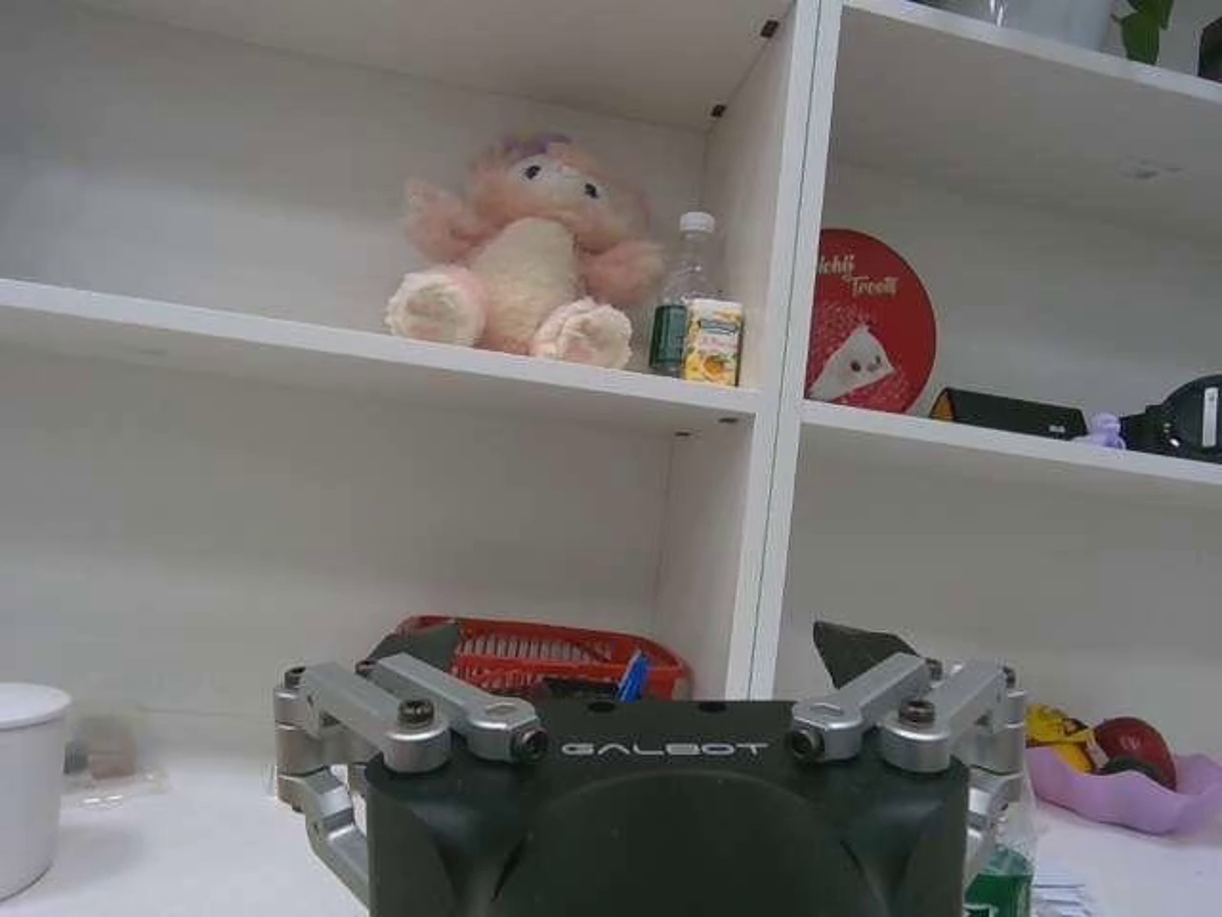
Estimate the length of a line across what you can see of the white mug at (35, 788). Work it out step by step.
Actual span ≈ 10.2 cm
Endpoints: (35, 686), (35, 879)
Span in pixels = 879 - 686 = 193 px
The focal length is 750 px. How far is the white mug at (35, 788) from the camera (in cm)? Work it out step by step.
Depth = focal length * actual span / span in pixels = 750 * 10.2 / 193 = 39.6 cm
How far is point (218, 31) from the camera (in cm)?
73.5
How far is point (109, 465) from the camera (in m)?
0.713
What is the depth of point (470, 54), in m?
0.728
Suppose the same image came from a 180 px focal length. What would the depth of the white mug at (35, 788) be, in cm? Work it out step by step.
Depth = focal length * actual span / span in pixels = 180 * 10.2 / 193 = 9.5 cm
